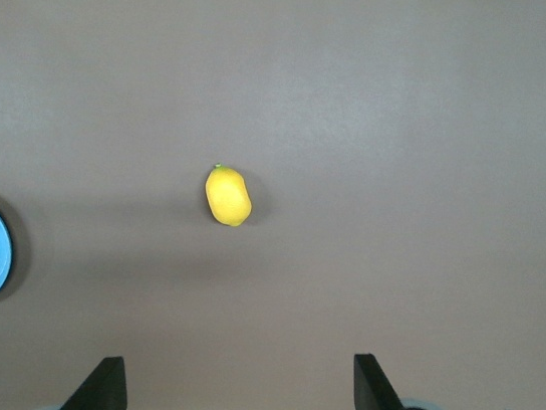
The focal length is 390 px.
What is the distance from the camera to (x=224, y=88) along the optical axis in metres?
0.574

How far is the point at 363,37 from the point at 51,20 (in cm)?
44.9

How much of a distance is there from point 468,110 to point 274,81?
0.958ft

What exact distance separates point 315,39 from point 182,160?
26.2 centimetres

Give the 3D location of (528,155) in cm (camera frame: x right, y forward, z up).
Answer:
(39.0, 59.8, 7.6)

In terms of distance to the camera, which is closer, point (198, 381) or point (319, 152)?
point (319, 152)

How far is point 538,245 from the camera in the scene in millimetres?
618

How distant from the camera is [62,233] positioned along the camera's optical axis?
1.960 ft

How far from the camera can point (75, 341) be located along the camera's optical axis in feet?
2.040

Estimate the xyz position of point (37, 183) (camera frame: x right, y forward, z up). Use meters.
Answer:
(-0.361, 0.586, 0.033)

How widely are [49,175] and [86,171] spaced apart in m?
0.058

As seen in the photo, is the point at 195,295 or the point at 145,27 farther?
the point at 195,295

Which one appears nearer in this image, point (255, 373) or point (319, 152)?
point (319, 152)

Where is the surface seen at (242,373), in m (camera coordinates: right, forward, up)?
(-0.051, 0.636, -0.281)

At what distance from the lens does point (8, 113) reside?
57.1 centimetres

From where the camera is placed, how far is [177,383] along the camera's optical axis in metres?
0.636

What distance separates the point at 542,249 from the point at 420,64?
13.88 inches

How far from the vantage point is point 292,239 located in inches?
23.91

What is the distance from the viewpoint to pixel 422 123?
0.587m

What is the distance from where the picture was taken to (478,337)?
63.7cm

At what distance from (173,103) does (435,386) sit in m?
0.627
